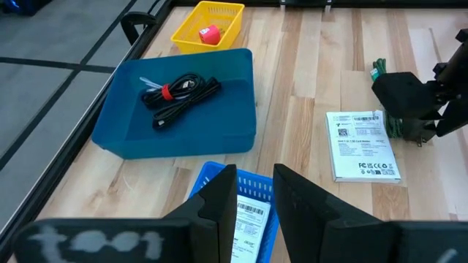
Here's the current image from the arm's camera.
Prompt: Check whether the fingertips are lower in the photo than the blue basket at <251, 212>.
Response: no

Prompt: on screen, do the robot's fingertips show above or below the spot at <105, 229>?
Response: above

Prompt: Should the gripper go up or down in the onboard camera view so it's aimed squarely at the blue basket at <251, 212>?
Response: down

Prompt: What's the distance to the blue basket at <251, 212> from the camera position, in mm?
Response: 295

